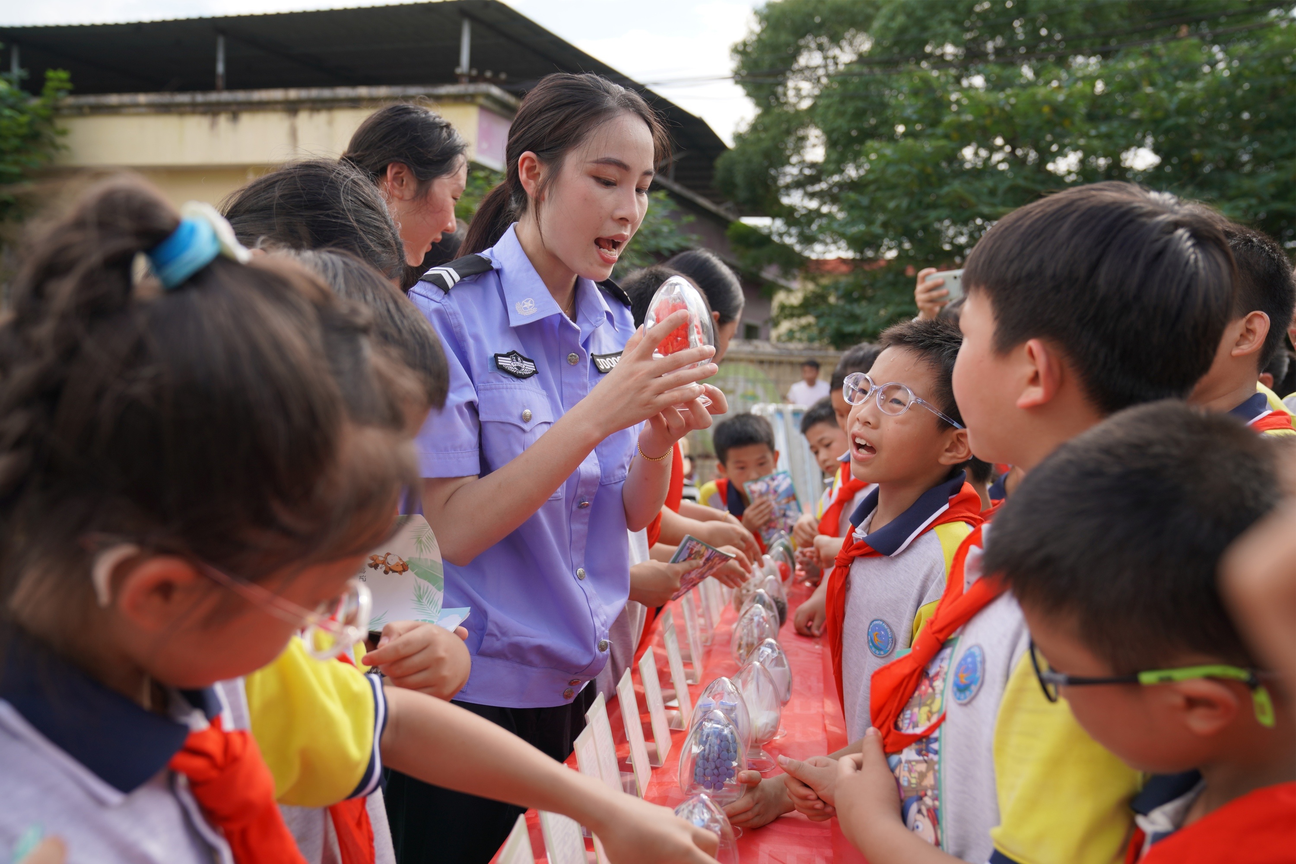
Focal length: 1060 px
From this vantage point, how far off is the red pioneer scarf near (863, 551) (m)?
1.409
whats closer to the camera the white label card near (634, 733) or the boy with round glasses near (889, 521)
white label card
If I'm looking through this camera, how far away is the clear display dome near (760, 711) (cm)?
140.4
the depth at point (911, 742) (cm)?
100.6
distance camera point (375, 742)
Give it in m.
0.871
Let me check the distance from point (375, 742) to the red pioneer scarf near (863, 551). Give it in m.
0.750
